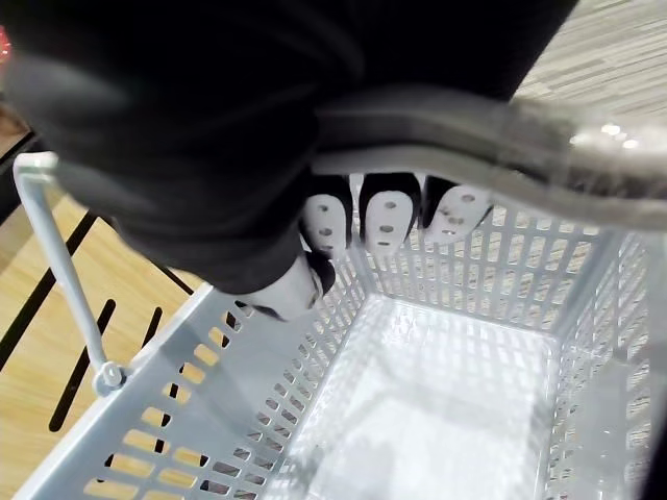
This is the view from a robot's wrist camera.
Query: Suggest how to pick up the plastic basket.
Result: Swing its handle up and lift by it, keeping the basket level.
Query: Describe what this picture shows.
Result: A black robotic hand with pale fingertips holds a blurry, shiny clear-and-dark item over a light grey perforated plastic basket, which sits by a slatted light-wood surface.
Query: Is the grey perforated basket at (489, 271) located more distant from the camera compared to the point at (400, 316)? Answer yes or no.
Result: no
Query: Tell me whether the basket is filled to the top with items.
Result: No, the basket looks empty or nearly so, with its bottom in plain view.
